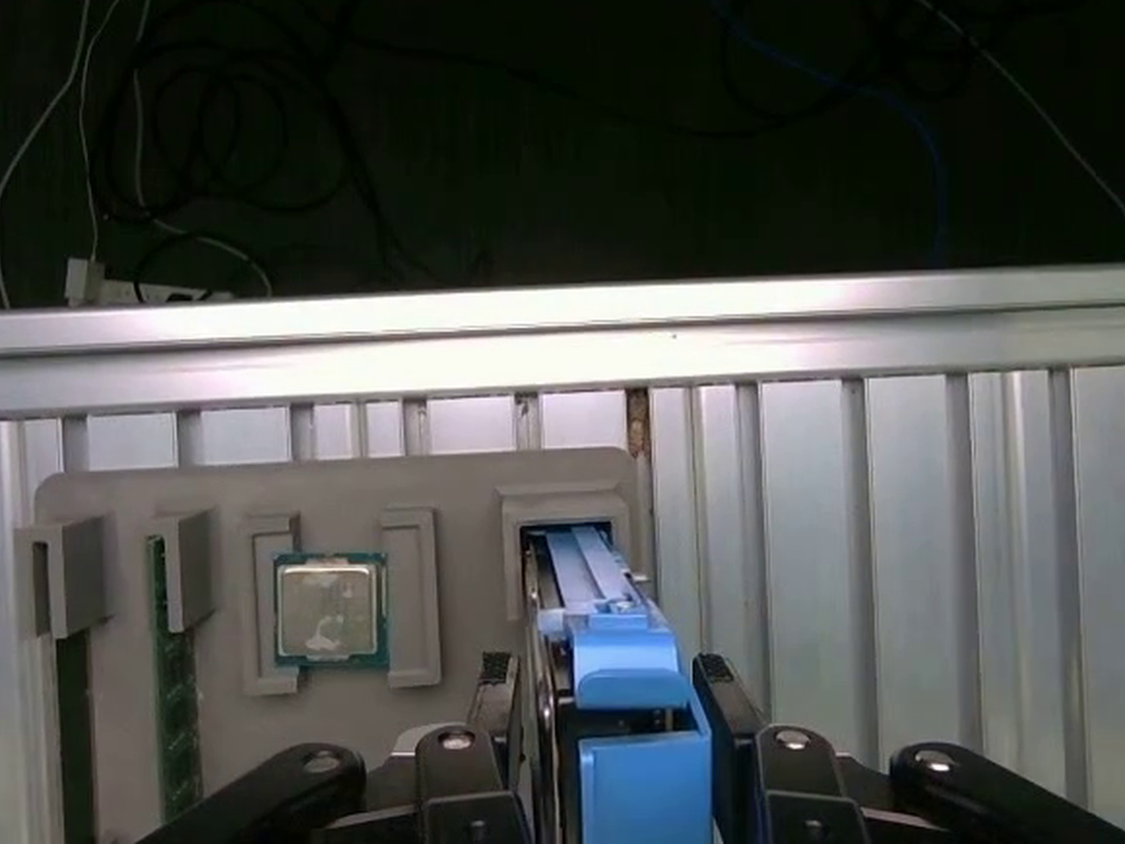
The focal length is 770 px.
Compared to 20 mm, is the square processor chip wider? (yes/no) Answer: Yes
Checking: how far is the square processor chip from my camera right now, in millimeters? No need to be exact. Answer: 252 mm
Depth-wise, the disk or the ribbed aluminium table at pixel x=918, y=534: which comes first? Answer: The disk
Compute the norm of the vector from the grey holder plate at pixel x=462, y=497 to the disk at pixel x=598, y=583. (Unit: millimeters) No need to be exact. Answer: 104 mm
